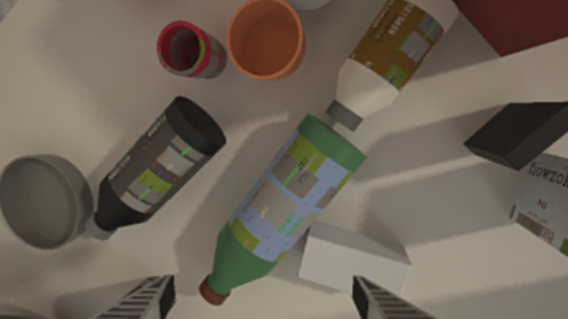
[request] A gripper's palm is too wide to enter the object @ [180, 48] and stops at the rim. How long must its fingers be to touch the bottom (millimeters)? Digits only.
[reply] 54
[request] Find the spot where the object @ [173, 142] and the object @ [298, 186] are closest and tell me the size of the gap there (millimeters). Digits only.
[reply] 44
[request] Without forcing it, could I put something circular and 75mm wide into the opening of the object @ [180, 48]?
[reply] No
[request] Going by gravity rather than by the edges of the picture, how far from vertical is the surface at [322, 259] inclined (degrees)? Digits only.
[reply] 90
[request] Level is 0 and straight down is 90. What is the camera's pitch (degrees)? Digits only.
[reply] 78
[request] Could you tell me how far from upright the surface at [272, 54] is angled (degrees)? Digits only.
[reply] 90
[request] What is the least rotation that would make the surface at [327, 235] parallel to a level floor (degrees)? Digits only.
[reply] 89
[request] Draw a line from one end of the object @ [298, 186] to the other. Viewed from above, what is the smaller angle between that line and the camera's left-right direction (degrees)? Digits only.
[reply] 54
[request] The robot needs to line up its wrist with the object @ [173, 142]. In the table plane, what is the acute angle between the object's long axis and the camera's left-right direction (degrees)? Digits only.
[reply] 42
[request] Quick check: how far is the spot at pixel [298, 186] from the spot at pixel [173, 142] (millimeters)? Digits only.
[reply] 113
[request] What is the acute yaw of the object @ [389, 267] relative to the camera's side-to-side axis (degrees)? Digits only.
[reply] 13
